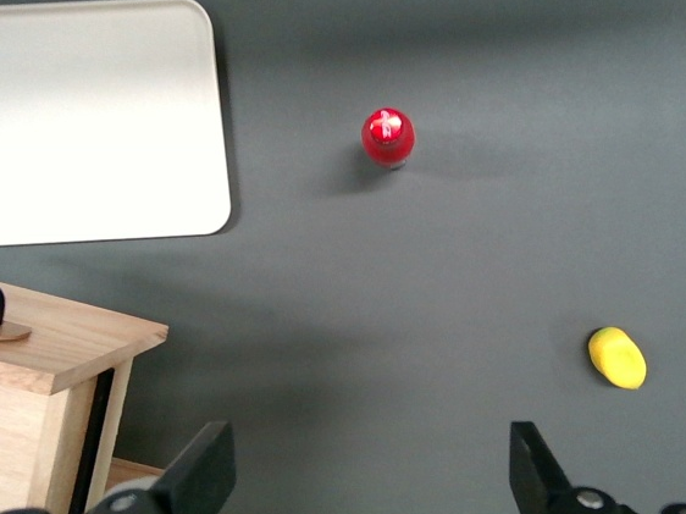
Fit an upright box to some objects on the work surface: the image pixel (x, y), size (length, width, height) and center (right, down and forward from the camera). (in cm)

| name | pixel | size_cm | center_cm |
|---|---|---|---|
| red ball | [387, 134] | [4.8, 3.9, 18.4] | [4.6, -11.3, 48.3] |
| yellow oval object | [613, 353] | [7.7, 5.2, 4.1] | [34.0, 12.7, 55.4] |

